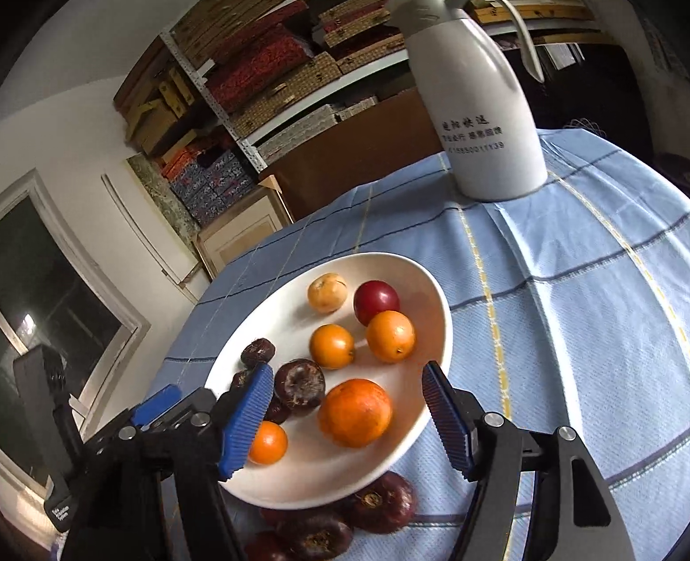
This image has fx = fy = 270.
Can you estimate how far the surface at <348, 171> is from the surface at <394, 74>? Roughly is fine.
Approx. 489 millimeters
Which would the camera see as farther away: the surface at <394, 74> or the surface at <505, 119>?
The surface at <394, 74>
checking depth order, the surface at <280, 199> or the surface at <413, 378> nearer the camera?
The surface at <413, 378>
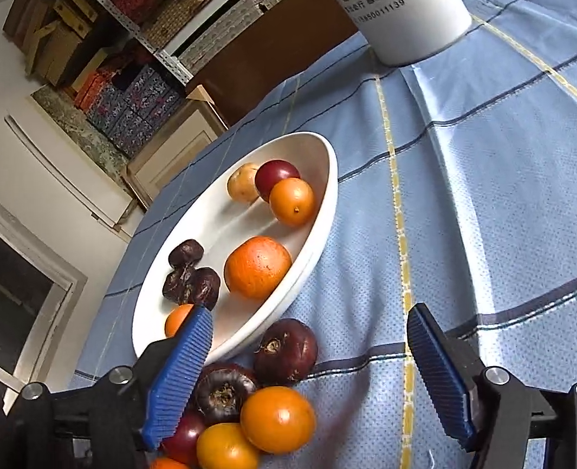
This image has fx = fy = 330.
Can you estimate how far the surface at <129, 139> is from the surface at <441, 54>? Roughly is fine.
Approx. 1593 millimeters
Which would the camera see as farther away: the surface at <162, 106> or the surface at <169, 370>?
The surface at <162, 106>
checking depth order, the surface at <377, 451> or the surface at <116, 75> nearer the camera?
The surface at <377, 451>
